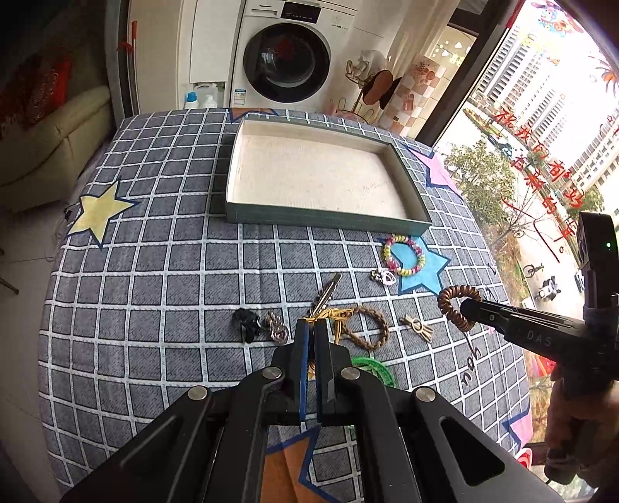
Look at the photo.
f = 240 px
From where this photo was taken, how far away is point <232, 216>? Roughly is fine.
0.26 m

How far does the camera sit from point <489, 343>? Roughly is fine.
0.29 m

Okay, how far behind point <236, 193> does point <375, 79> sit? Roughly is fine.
0.64 m

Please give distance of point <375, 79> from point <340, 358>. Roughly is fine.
1.36 m

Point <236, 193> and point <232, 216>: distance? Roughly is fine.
0.05 m

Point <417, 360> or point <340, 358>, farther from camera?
point <417, 360>

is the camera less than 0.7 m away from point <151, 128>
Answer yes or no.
yes

